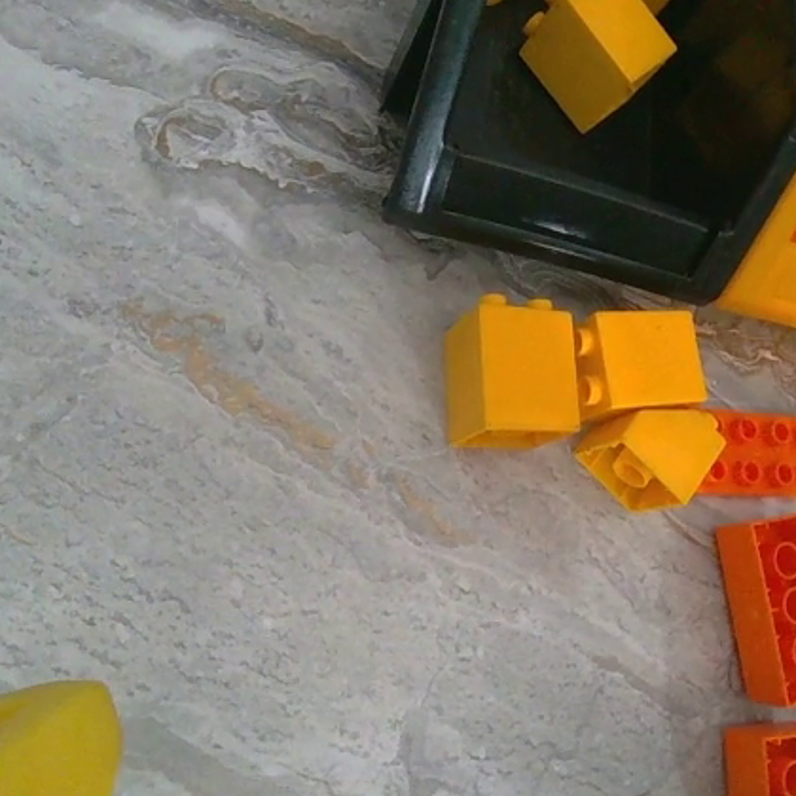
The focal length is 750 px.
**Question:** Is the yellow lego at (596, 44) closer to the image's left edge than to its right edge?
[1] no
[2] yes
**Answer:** 1

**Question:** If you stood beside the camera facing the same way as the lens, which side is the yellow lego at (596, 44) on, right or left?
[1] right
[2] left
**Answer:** 1

